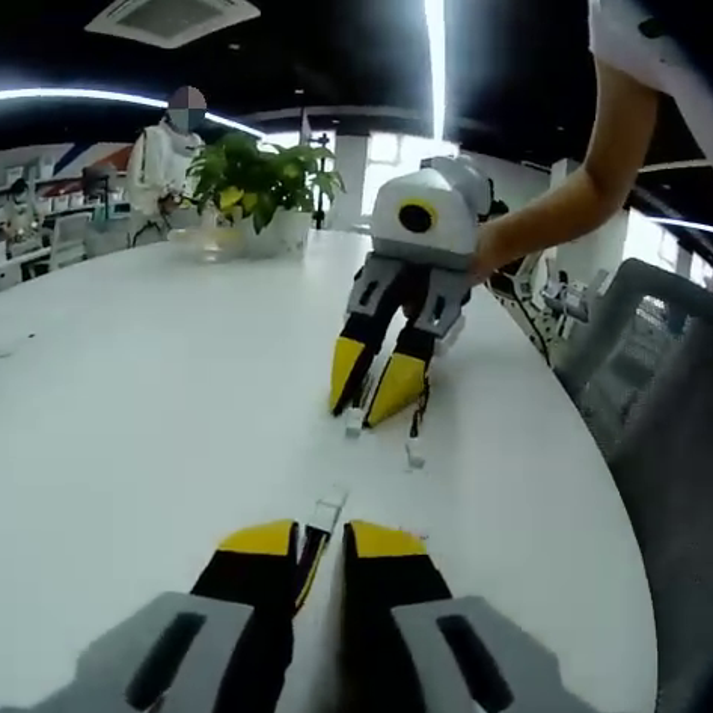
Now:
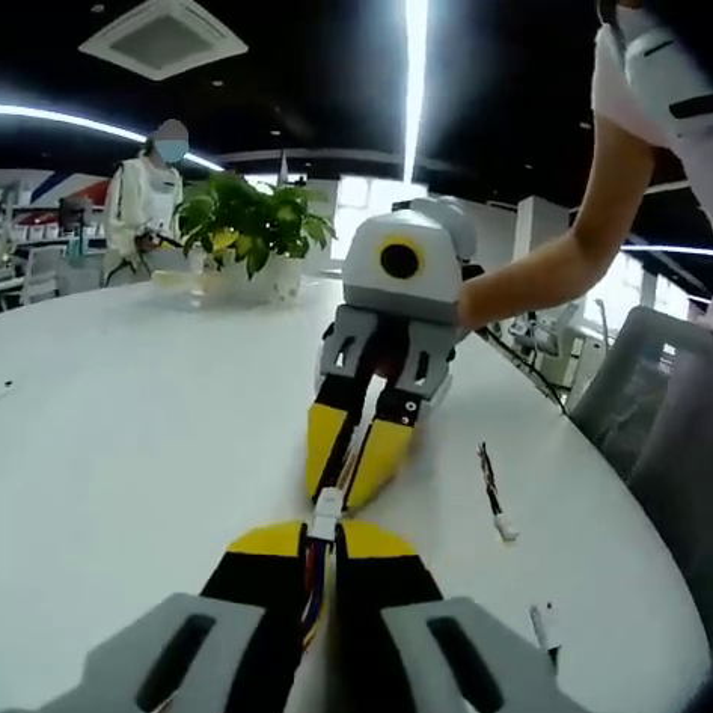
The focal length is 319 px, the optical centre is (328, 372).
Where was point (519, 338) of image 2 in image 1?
[549, 301]
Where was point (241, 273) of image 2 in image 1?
[249, 228]
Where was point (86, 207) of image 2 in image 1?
[110, 173]
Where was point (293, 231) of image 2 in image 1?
[298, 187]
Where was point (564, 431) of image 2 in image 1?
[539, 380]
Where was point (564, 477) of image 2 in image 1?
[517, 420]
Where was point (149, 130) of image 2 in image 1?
[167, 97]
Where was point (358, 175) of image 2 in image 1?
[387, 132]
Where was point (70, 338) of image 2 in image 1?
[90, 295]
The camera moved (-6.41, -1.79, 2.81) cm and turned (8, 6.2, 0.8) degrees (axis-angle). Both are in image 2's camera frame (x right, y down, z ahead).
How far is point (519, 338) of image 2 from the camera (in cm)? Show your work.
In image 1: (549, 301)
Lens distortion: too large to triangulate
Estimated depth: about 295.5 cm
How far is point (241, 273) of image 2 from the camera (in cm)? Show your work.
In image 1: (249, 228)
Lens distortion: too large to triangulate
Estimated depth: about 66.5 cm
